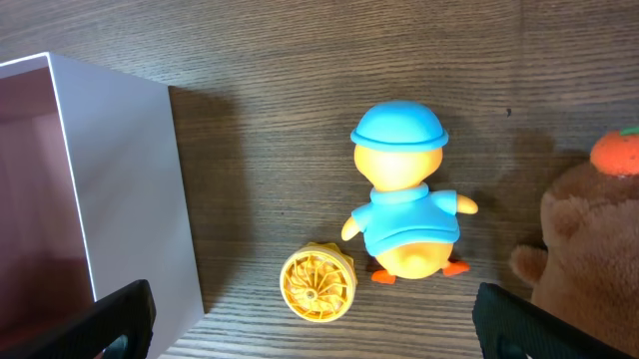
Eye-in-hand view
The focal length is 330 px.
- the blue cap distance from viewpoint: 17.1 cm
- the brown plush bear observed depth: 14.8 cm
- width of the yellow wheel: 5.0 cm
- object length the blue cap: 4.5 cm
- the yellow wheel distance from viewpoint: 21.2 cm
